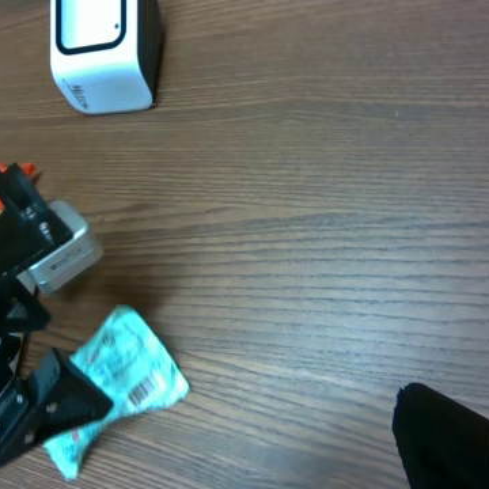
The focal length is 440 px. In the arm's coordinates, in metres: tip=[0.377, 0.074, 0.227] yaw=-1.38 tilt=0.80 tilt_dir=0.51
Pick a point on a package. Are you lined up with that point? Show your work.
Package: pixel (124, 359)
Spot straight below the gripper: (291, 393)
Gap right in the picture: about -0.123 m
Gap up in the picture: about 0.024 m
Picture right, in the arm's axes = (cos(yaw), sin(yaw)) = (cos(-1.38), sin(-1.38)) = (0.190, -0.982)
Picture up, in the arm's axes = (-sin(yaw), cos(yaw)) = (0.982, 0.190)
Move = gap right * picture right + gap up * picture up = -0.123 * (0.190, -0.982) + 0.024 * (0.982, 0.190) = (0.000, 0.125) m
Target = tip + move = (0.377, 0.074) + (0.000, 0.125) = (0.377, 0.199) m
Length of the move = sqrt(0.000^2 + 0.125^2) = 0.125 m
Lined up (within 0.02 m)? 0.125 >= 0.02, so no
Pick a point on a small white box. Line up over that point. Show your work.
Small white box: pixel (105, 33)
Spot straight below the gripper: (291, 393)
Gap right in the picture: about -0.134 m
Gap up in the picture: about 0.297 m
Picture right, in the arm's axes = (cos(yaw), sin(yaw)) = (cos(-1.38), sin(-1.38)) = (0.190, -0.982)
Picture up, in the arm's axes = (-sin(yaw), cos(yaw)) = (0.982, 0.190)
Move = gap right * picture right + gap up * picture up = -0.134 * (0.190, -0.982) + 0.297 * (0.982, 0.190) = (0.266, 0.188) m
Target = tip + move = (0.377, 0.074) + (0.266, 0.188) = (0.643, 0.262) m
Length of the move = sqrt(0.266^2 + 0.188^2) = 0.326 m
Already lined up (within 0.02 m)? 0.326 >= 0.02, so no
